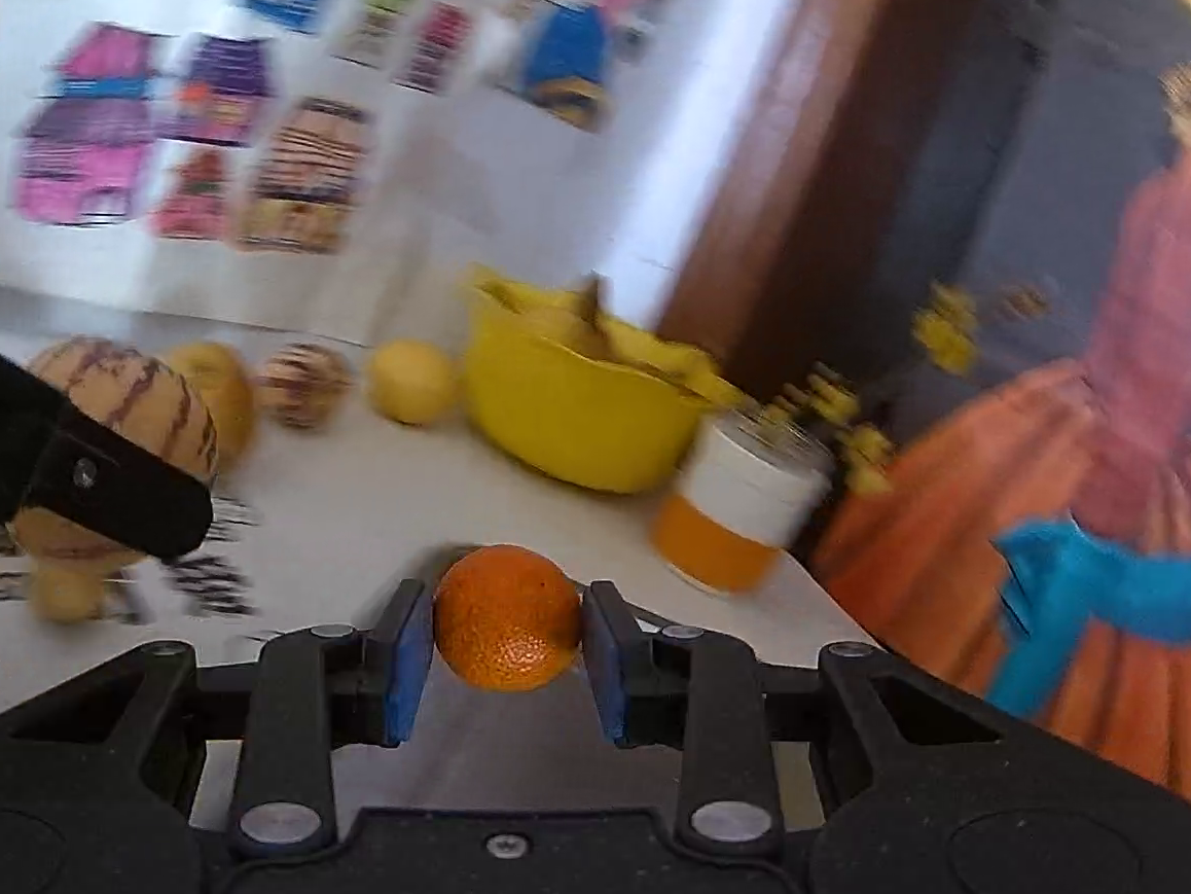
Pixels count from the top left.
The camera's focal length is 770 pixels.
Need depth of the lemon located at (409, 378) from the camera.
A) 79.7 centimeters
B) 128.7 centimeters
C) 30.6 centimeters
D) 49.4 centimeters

D

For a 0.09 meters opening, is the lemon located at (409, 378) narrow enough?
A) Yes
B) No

A

